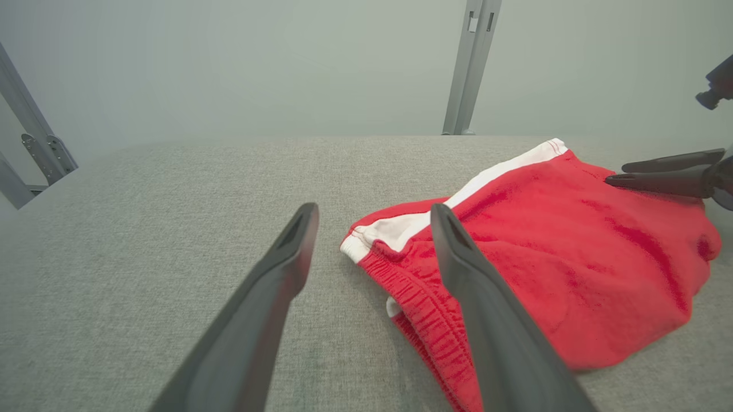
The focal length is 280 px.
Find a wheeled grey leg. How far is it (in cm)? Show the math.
Location: (464, 100)
Edges: (455, 64), (484, 69)
Size in the image = √((484 − 455)² + (69 − 64)²) = 29 px
Physical size ≈ 6.4 cm
Depth = focal length × physical size / size in the image = 280 × 6.4 / 29 = 61.8 cm
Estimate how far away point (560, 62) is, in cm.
59.4
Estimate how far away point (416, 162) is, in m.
0.301
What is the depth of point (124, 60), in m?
0.500
